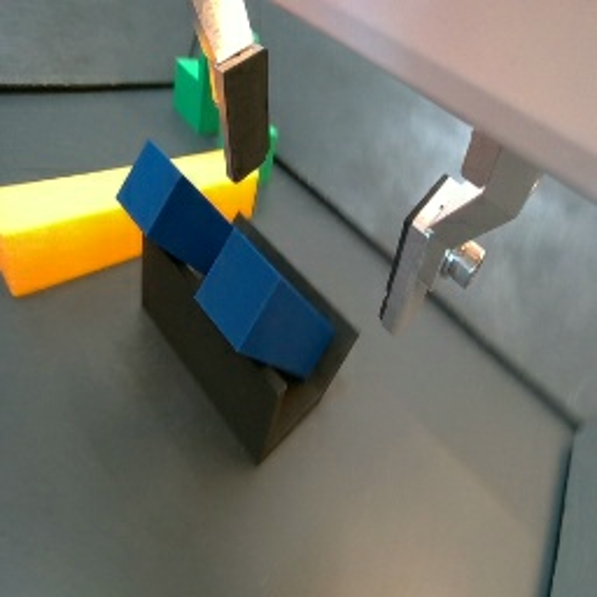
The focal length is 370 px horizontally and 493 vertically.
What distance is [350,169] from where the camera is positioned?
0.411 meters

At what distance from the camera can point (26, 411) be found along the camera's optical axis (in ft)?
0.613

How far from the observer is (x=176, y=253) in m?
0.202

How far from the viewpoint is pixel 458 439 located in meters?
0.260

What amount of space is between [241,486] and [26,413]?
0.375ft

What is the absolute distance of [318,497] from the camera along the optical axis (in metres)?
0.204

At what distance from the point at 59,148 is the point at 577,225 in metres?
0.480

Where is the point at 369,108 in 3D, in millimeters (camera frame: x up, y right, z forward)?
(164, 89, 413)

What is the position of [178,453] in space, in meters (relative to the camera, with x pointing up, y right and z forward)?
(-0.062, -0.061, 0.197)

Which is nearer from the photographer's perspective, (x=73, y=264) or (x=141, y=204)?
(x=141, y=204)

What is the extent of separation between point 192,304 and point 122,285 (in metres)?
0.083

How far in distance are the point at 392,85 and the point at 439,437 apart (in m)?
0.296

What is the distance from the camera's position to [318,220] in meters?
0.396

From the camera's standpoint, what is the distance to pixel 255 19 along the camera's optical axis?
485 mm

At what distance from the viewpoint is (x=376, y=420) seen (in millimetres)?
249

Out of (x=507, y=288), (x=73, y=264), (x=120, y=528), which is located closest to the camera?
(x=120, y=528)

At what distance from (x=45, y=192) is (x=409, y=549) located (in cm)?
27.6

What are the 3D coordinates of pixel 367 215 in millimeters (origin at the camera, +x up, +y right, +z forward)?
(69, 82, 395)

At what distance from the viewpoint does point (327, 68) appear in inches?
17.27

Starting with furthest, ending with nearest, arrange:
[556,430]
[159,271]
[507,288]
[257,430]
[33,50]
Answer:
[33,50] → [507,288] → [556,430] → [159,271] → [257,430]

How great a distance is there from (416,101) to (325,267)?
181 millimetres

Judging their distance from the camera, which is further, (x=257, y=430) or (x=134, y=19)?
(x=134, y=19)

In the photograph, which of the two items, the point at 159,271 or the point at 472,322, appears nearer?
the point at 159,271
